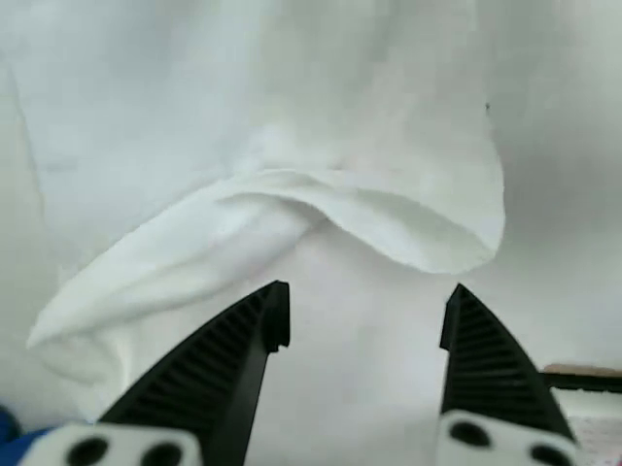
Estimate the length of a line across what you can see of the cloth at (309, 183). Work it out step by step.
Actual size ≈ 18.6 cm
Edge pixels: (44, 209), (498, 165)
Size in the image = √((498 − 44)² + (209 − 165)²) = 456 px
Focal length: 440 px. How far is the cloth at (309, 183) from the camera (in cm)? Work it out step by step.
Distance = focal length × actual size ÷ size in the image = 440 × 18.6 ÷ 456 = 17.9 cm
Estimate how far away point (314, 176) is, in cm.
17.5
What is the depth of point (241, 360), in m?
0.097
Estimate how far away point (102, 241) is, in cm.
18.8
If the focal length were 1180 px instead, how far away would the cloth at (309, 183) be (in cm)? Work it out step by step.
Distance = focal length × actual size ÷ size in the image = 1180 × 18.6 ÷ 456 = 48.1 cm
